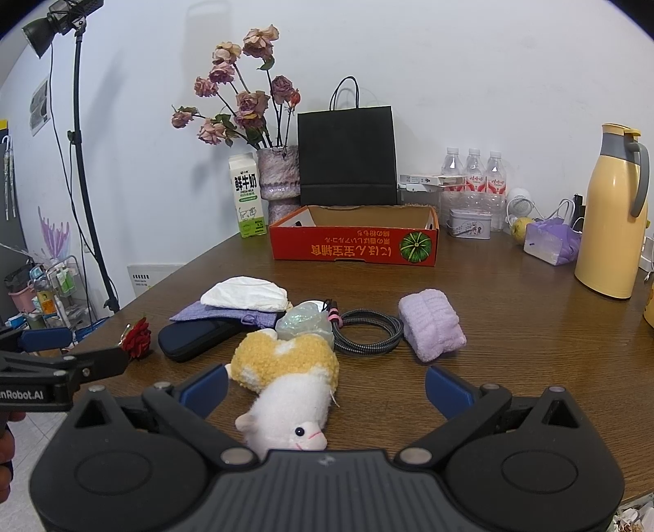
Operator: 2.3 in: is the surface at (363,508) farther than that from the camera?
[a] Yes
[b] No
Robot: b
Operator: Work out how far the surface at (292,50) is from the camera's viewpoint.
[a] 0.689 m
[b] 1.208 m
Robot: a
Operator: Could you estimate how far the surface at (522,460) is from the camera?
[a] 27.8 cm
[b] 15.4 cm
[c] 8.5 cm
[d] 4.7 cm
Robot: d
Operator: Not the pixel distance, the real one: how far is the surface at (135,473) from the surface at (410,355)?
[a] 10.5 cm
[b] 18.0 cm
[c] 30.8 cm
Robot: c
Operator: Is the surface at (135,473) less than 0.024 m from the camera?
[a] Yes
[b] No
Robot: b
